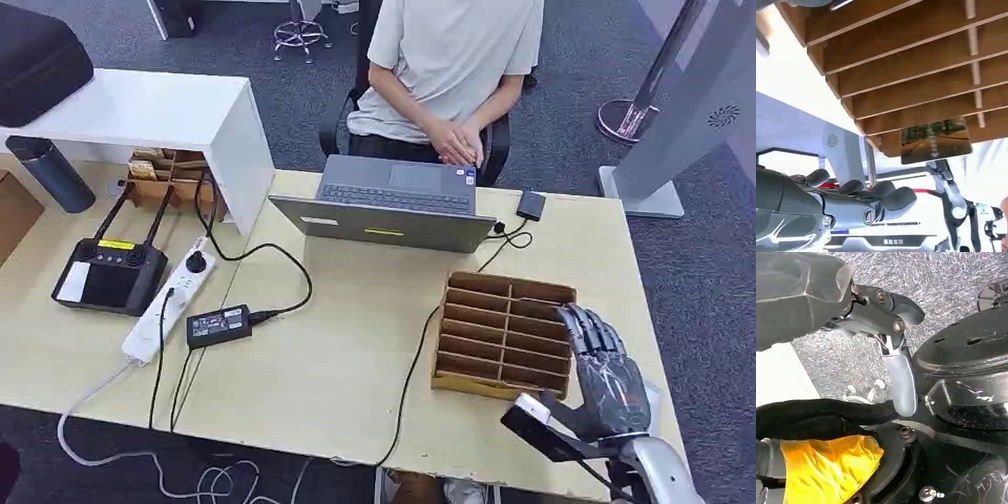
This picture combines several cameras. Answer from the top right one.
**Question:** Not the pixel distance, the real one: how far is the card located at (x=936, y=138) from the rack located at (x=946, y=78)?
**Answer:** 4.9 centimetres.

